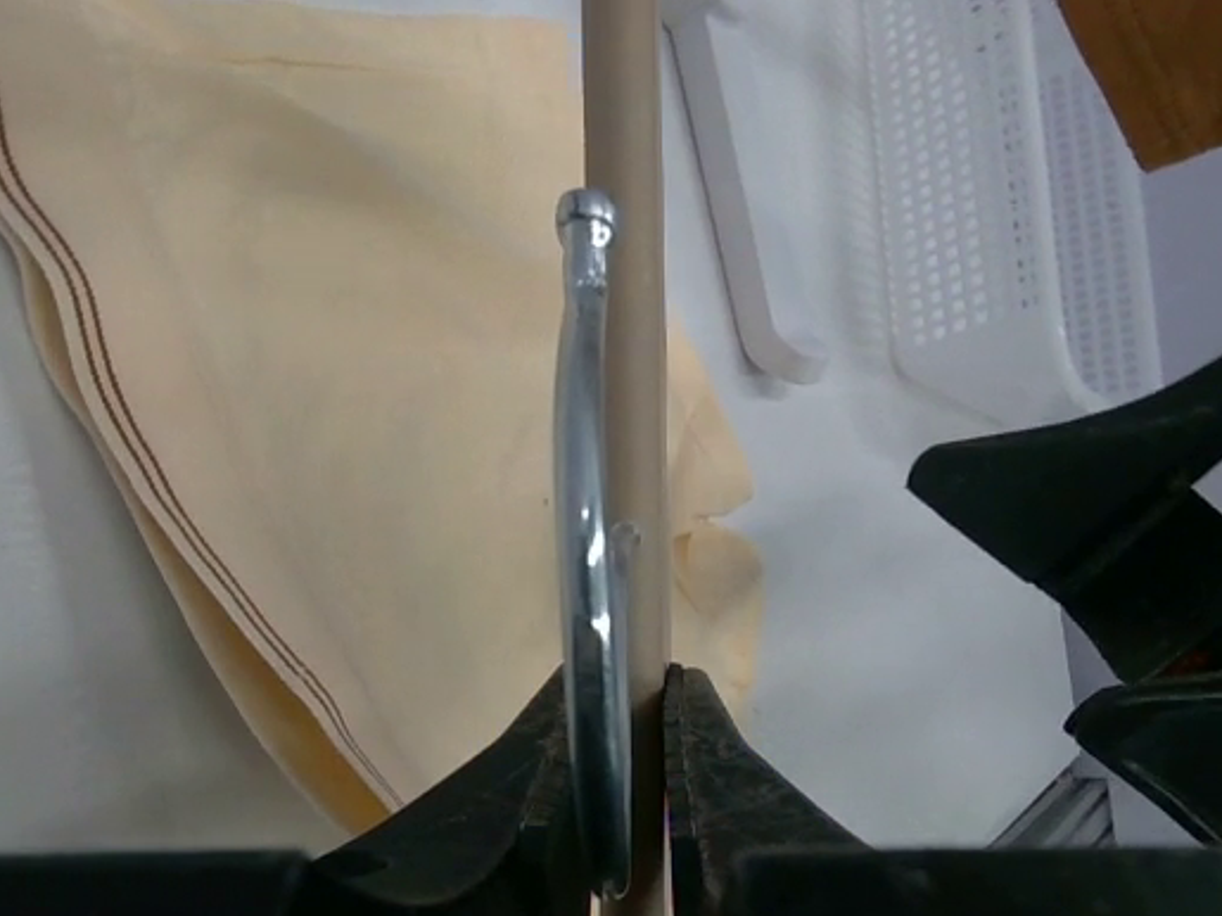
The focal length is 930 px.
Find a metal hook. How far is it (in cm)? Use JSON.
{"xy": [592, 551], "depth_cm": 11.7}
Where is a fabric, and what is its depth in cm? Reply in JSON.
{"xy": [1197, 72], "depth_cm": 25.7}
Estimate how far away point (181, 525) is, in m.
0.216
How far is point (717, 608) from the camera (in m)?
0.374
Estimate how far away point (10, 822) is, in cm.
18.4
